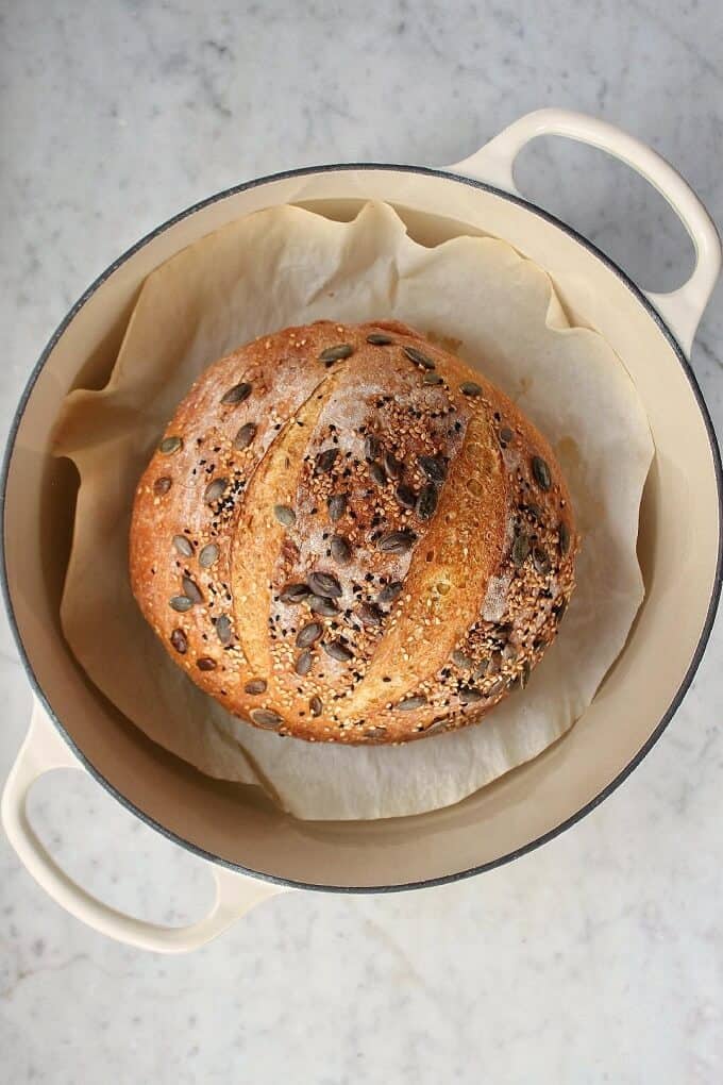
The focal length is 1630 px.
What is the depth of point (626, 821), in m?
0.730
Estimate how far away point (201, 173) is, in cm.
71.4
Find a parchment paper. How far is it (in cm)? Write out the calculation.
Pixel: (355, 289)
Edge pixels: (313, 815), (390, 212)
Size in pixels = √((390 − 313)² + (815 − 212)²) = 608 px
Actual size ≈ 26.0 cm
Distance from the camera = focal length × actual size / size in pixels = 1630 × 26.0 / 608 = 69.7 cm
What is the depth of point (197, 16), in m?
0.717
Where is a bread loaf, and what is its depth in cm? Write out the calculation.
Pixel: (351, 536)
Edge pixels: (147, 471), (566, 604)
Size in pixels = √((566 − 147)² + (604 − 471)²) = 440 px
Actual size ≈ 17.2 cm
Distance from the camera = focal length × actual size / size in pixels = 1630 × 17.2 / 440 = 63.7 cm
